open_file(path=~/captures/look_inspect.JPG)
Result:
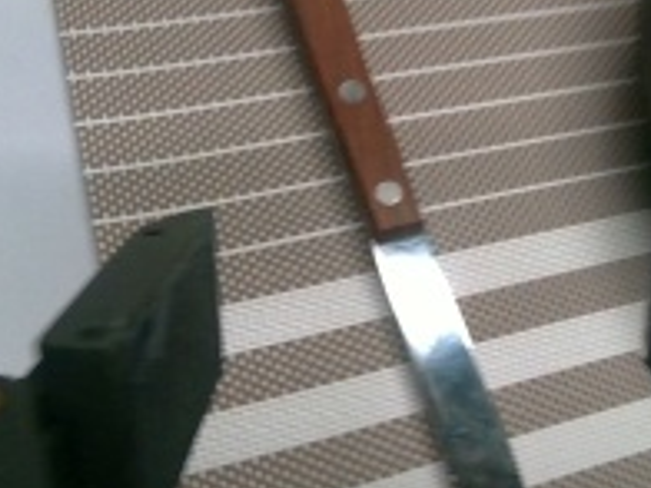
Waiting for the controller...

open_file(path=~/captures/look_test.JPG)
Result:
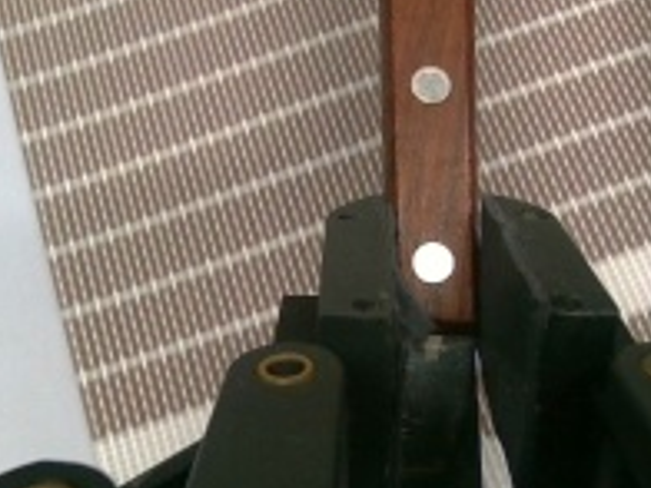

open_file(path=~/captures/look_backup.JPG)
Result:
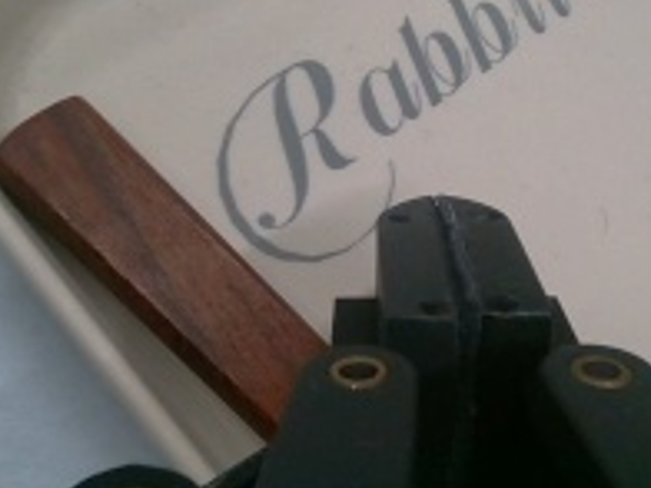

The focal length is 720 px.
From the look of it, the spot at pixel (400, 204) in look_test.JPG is 3.9 inches from the camera.
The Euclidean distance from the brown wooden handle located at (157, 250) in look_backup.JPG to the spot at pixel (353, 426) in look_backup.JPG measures 1.8 inches.
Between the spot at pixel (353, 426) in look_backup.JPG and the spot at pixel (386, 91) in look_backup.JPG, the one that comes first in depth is the spot at pixel (353, 426) in look_backup.JPG.
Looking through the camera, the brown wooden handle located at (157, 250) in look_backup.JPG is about 3.9 inches away.
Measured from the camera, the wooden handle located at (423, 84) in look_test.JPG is 3.8 inches away.
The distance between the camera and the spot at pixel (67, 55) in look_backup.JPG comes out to 4.7 inches.
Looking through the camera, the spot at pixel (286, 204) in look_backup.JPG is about 4.6 inches away.
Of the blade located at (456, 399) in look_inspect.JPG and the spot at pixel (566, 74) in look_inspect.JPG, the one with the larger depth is the spot at pixel (566, 74) in look_inspect.JPG.
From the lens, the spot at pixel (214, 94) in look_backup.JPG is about 4.8 inches away.
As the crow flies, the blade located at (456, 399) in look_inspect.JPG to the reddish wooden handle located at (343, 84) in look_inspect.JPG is 3.1 inches.
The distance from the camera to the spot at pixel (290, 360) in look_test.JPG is 2.9 inches.
